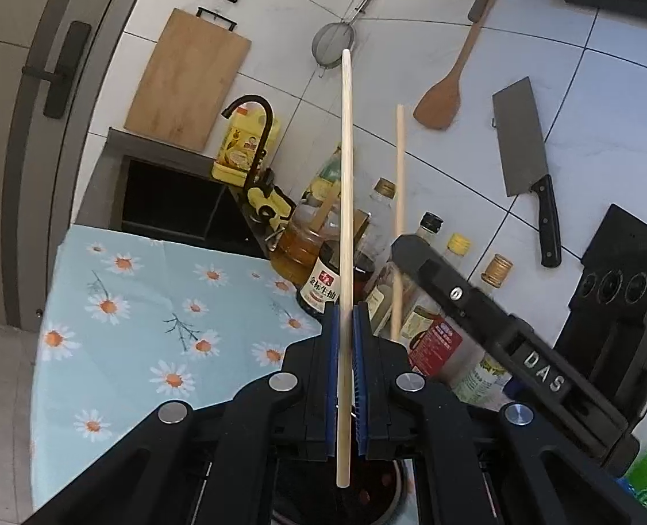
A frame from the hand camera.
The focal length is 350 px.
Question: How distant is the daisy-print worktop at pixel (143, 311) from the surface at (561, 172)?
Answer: About 599 millimeters apart.

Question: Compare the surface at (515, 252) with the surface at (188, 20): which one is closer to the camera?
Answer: The surface at (515, 252), by the look of it.

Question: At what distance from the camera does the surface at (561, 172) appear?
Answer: About 401 millimeters.

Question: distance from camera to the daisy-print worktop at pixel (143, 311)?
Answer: About 422 millimeters from the camera.

